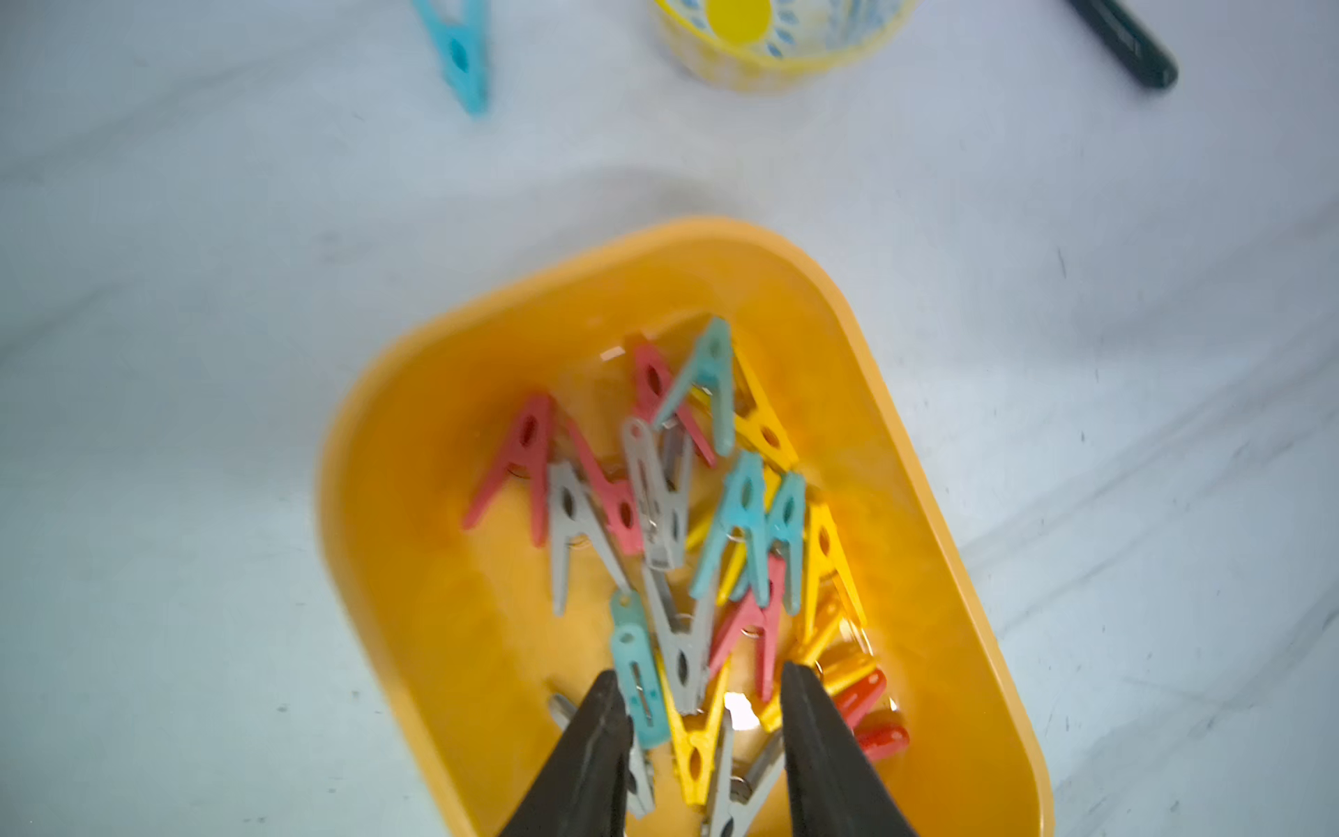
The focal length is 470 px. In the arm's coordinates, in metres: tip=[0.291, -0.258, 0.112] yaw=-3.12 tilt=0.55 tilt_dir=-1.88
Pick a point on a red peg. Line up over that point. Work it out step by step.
Red peg: pixel (750, 617)
Going straight down, the gripper lands at: (646, 577)
Error right in the image ≈ 0.039 m
Error up in the image ≈ -0.016 m
Image right, in the arm's axes = (cos(yaw), sin(yaw)) = (cos(-3.12), sin(-3.12)) = (-1.000, -0.022)
Image up, in the arm's axes = (-sin(yaw), cos(yaw)) = (0.022, -1.000)
Move = error right × image right + error up × image up = 0.039 × (-1.000, -0.022) + (-0.016) × (0.022, -1.000) = (-0.039, 0.015) m
New position = tip + move = (0.291, -0.258) + (-0.039, 0.015) = (0.252, -0.243) m
Distance to move = √((-0.039)² + 0.015²) = 0.042 m
Lined up already (within 0.02 m)? 0.042 ≥ 0.02, so no
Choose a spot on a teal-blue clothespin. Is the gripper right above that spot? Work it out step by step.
Teal-blue clothespin: pixel (708, 370)
Going straight down, the gripper lands at: (646, 577)
Error right in the image ≈ 0.021 m
Error up in the image ≈ 0.070 m
Image right, in the arm's axes = (cos(yaw), sin(yaw)) = (cos(-3.12), sin(-3.12)) = (-1.000, -0.022)
Image up, in the arm's axes = (-sin(yaw), cos(yaw)) = (0.022, -1.000)
Move = error right × image right + error up × image up = 0.021 × (-1.000, -0.022) + 0.070 × (0.022, -1.000) = (-0.019, -0.070) m
New position = tip + move = (0.291, -0.258) + (-0.019, -0.070) = (0.272, -0.328) m
Distance to move = √((-0.019)² + (-0.070)²) = 0.073 m
Lined up (within 0.02 m)? 0.073 ≥ 0.02, so no
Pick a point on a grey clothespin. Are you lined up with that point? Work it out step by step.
Grey clothespin: pixel (574, 521)
Going straight down, the gripper lands at: (646, 577)
Error right in the image ≈ -0.027 m
Error up in the image ≈ 0.019 m
Image right, in the arm's axes = (cos(yaw), sin(yaw)) = (cos(-3.12), sin(-3.12)) = (-1.000, -0.022)
Image up, in the arm's axes = (-sin(yaw), cos(yaw)) = (0.022, -1.000)
Move = error right × image right + error up × image up = -0.027 × (-1.000, -0.022) + 0.019 × (0.022, -1.000) = (0.027, -0.018) m
New position = tip + move = (0.291, -0.258) + (0.027, -0.018) = (0.318, -0.276) m
Distance to move = √(0.027² + (-0.018)²) = 0.032 m
Lined up (within 0.02 m)? 0.032 ≥ 0.02, so no
